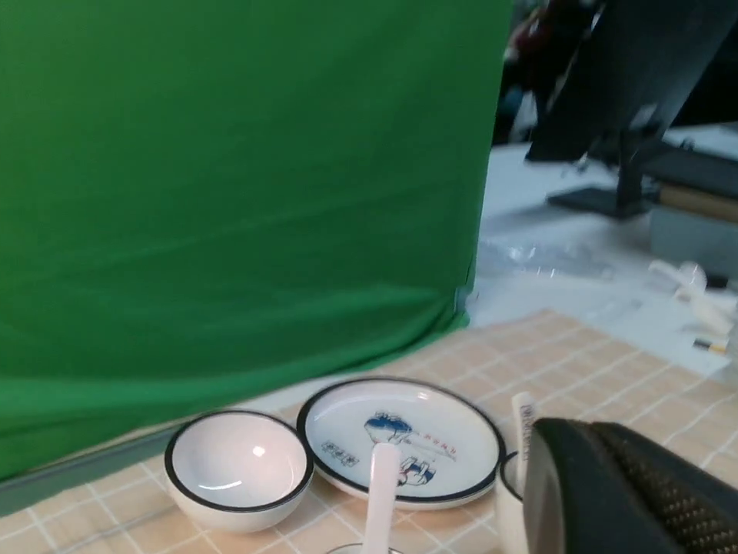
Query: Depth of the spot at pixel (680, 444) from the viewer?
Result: 710 mm
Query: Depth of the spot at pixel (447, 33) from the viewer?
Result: 715 mm
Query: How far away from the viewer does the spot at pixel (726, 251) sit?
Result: 1166 mm
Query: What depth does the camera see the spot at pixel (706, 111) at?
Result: 2483 mm
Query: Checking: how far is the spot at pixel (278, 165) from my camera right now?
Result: 634 mm
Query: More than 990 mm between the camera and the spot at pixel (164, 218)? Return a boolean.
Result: False
